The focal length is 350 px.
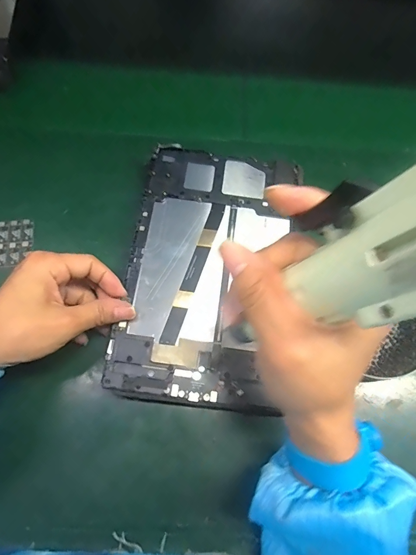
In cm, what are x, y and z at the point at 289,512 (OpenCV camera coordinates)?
(4.3, 12.5, 18.4)

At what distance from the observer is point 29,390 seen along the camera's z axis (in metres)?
0.30

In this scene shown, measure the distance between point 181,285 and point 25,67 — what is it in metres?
0.38

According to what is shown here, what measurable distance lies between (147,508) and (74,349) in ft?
0.46

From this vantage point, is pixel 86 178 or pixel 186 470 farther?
pixel 86 178

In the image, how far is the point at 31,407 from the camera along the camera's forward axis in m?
0.29

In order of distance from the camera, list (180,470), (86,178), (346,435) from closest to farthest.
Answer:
(346,435) < (180,470) < (86,178)

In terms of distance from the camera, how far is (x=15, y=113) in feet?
1.48

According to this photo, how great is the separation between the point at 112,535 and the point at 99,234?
0.26m

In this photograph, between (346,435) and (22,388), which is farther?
(22,388)

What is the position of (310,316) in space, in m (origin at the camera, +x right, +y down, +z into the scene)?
(0.044, 0.017, 0.148)

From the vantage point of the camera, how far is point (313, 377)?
5.81 inches

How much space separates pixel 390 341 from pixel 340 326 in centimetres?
20.2

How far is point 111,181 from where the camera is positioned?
37.1 centimetres

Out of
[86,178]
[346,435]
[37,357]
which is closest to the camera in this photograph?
[346,435]

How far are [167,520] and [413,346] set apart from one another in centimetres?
25.1

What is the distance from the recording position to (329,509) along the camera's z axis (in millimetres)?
174

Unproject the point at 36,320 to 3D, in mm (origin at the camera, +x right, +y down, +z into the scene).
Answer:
(-122, 31, 245)

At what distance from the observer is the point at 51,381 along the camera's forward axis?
0.30m

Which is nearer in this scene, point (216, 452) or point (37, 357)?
point (37, 357)

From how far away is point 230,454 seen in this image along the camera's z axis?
282 mm

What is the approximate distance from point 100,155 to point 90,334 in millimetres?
204

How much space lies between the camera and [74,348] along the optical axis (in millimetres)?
303
